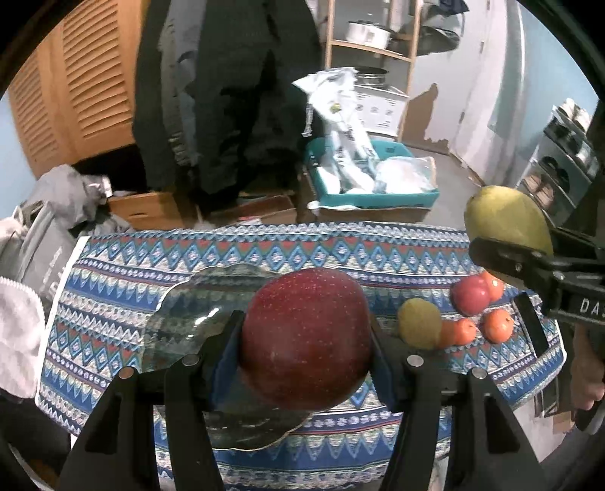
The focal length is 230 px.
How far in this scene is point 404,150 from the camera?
0.671 m

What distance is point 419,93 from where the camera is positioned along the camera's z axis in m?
1.180

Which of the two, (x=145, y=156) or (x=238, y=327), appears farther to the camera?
(x=145, y=156)

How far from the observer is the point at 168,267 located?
35.0 cm

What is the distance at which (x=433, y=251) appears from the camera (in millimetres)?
401

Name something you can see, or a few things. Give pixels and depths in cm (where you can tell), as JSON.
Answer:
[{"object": "tablecloth", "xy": [378, 249], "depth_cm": 38.4}, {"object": "glass dish", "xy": [197, 325]}, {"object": "red apple", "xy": [306, 340], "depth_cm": 8.4}]

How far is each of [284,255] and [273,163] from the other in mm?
358

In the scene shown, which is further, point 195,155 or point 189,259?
point 195,155

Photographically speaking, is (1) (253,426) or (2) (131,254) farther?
(2) (131,254)

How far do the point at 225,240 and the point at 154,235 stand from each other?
5.64 inches

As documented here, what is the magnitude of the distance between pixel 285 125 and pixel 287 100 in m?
0.069

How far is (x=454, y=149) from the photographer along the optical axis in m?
1.499

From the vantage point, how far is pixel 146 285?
33.0cm

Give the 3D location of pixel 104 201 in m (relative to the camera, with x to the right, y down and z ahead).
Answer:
(-0.764, -0.208, 0.644)

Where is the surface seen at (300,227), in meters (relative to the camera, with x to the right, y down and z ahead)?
(-0.002, -0.047, 0.396)

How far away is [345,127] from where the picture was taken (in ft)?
1.571

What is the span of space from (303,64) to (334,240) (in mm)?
452

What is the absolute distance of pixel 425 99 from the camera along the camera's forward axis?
121.7 centimetres
